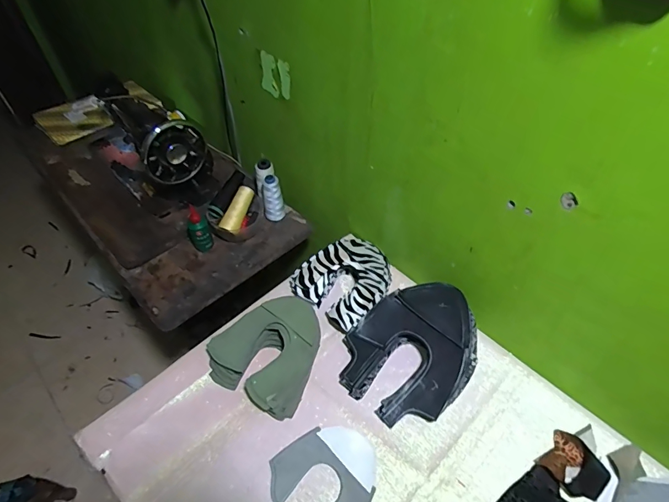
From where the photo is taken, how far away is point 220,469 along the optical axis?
2.047 ft

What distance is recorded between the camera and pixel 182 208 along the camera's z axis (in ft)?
3.18

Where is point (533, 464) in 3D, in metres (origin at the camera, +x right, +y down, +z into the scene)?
(0.302, 0.324, 0.621)

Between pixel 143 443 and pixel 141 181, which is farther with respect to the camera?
pixel 141 181

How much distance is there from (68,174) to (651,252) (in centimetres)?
119.6

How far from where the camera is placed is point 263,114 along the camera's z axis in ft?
3.15

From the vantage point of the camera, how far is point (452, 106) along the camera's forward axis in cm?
55.4

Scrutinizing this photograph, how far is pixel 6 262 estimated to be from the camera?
6.645 feet

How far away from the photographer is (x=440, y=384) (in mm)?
652

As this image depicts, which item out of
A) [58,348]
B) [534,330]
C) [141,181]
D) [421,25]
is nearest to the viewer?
[421,25]

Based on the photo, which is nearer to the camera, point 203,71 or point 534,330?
point 534,330

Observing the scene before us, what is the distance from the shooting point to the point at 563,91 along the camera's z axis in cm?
43.9

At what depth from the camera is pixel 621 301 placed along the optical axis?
0.53 metres

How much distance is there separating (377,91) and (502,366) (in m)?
0.51

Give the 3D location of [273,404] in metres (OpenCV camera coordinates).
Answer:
(-0.096, 0.241, 0.642)

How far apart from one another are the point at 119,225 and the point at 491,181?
81.6cm

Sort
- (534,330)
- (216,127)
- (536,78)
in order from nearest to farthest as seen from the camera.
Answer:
(536,78) < (534,330) < (216,127)

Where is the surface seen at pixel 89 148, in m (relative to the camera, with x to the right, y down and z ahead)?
(-0.702, -0.294, 1.165)

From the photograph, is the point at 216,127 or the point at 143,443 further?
the point at 216,127

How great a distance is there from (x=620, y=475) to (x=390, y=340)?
0.38 meters

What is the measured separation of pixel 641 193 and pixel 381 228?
47.5 cm

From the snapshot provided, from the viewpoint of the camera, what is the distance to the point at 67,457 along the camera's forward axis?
136.6 centimetres

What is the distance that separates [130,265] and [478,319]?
720 mm
